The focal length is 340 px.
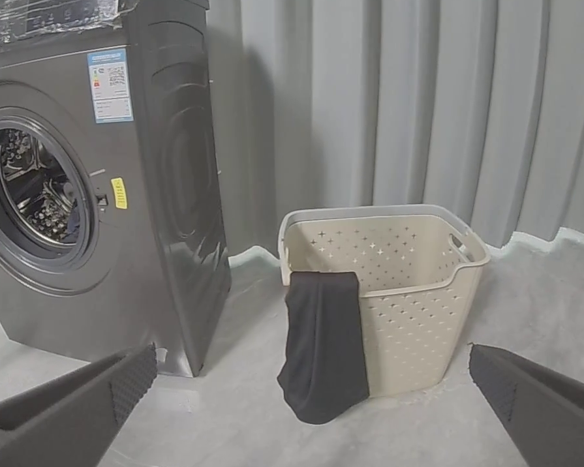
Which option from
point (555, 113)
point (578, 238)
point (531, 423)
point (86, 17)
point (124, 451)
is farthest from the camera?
point (578, 238)

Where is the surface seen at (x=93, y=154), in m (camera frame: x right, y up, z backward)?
(-0.333, 0.122, -0.512)

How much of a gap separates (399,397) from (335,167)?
2.292 feet

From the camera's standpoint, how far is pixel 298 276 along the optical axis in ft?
1.775

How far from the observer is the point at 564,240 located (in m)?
1.200

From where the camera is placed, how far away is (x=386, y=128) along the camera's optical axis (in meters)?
1.008

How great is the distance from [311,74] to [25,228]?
2.954 ft

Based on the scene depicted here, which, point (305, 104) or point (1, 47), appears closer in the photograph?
point (1, 47)

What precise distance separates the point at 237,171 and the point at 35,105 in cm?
67.0

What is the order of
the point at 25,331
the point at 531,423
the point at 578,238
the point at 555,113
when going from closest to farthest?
the point at 531,423
the point at 25,331
the point at 555,113
the point at 578,238

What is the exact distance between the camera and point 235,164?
1.077 metres

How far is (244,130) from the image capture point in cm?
105.5

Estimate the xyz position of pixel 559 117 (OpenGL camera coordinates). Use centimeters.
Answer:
(94.4, 37.5, -94.5)

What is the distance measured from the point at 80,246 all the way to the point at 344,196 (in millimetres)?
788

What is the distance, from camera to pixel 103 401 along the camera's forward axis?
0.260 ft

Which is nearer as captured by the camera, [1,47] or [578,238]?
[1,47]

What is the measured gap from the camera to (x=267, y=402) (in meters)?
0.735

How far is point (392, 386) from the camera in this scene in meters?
0.701

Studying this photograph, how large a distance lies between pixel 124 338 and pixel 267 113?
720 millimetres

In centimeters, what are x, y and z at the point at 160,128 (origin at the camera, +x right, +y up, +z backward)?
(-23.0, 17.7, -54.8)

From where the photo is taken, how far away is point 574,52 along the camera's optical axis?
32.02 inches

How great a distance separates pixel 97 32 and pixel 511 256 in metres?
1.399

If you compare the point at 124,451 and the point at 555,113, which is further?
the point at 555,113
